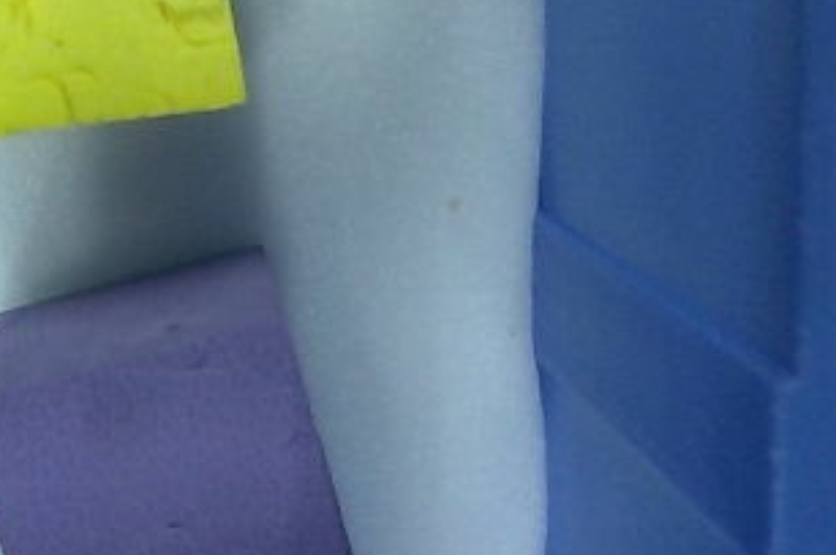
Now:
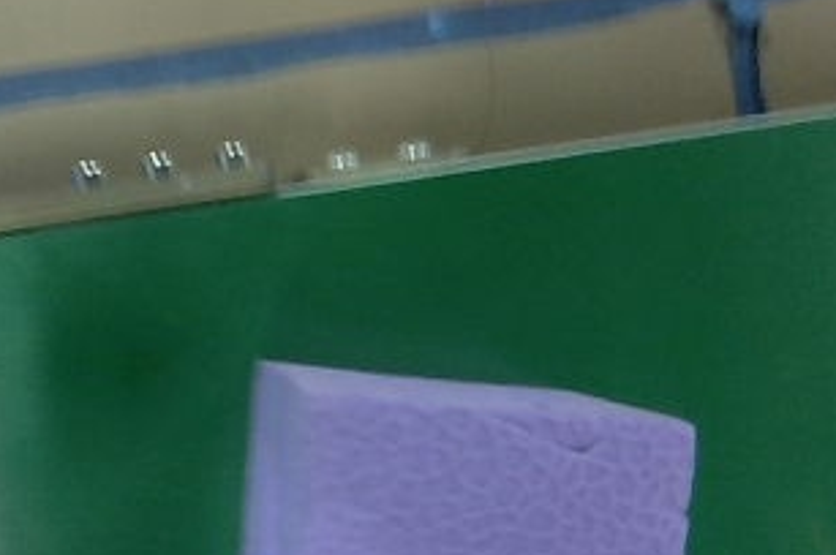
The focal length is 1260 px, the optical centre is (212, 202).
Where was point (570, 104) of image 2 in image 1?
out of view
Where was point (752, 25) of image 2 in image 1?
out of view
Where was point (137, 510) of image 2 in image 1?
out of view
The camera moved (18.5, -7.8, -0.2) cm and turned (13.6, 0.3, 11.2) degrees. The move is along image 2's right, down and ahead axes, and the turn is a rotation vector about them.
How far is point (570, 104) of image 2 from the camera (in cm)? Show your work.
Same point in image 1: out of view, so can't triangulate
Estimated depth ≈ 31.2 cm
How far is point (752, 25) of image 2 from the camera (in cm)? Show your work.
Same point in image 1: out of view, so can't triangulate
Estimated depth ≈ 31.6 cm
